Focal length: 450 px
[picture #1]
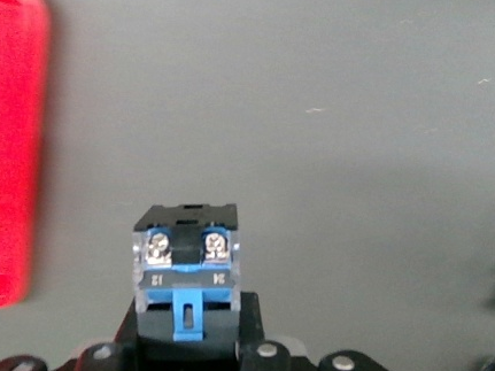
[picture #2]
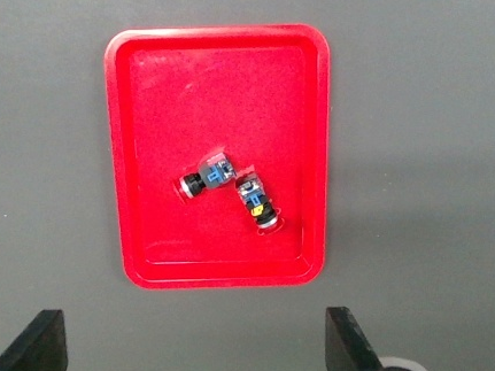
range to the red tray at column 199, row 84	55 cm.
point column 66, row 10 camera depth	51 cm.
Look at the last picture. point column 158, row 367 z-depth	65 cm.
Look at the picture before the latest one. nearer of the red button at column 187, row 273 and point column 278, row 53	The red button at column 187, row 273.
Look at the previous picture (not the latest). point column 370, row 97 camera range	39 cm.
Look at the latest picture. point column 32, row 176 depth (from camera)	57 cm.
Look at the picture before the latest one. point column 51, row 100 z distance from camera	41 cm.
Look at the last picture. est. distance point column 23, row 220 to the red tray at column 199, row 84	30 cm.
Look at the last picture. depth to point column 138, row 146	56 cm.
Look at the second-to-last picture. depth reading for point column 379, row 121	40 cm.
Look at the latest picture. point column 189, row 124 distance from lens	56 cm.
